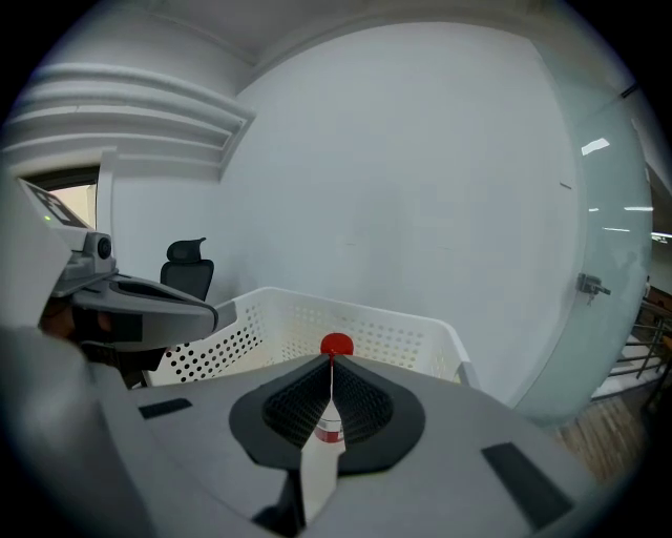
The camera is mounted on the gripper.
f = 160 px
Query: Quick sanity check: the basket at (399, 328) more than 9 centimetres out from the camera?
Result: Yes.
